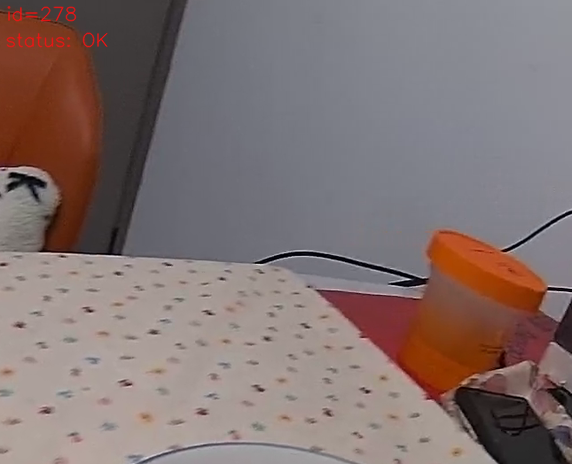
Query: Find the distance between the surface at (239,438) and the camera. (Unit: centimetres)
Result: About 33.4 cm from the camera.
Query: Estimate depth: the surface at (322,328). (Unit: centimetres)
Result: Roughly 51.1 cm from the viewpoint.
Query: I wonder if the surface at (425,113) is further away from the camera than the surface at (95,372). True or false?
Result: true
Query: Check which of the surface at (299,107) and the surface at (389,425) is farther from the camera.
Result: The surface at (299,107) is the farther one.
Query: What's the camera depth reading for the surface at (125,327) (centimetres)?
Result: The camera is 40.6 cm from the surface at (125,327).
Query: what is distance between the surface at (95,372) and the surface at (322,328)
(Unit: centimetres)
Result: I'd say 21.3 cm.
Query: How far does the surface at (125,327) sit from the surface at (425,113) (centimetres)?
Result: approx 81.9 cm
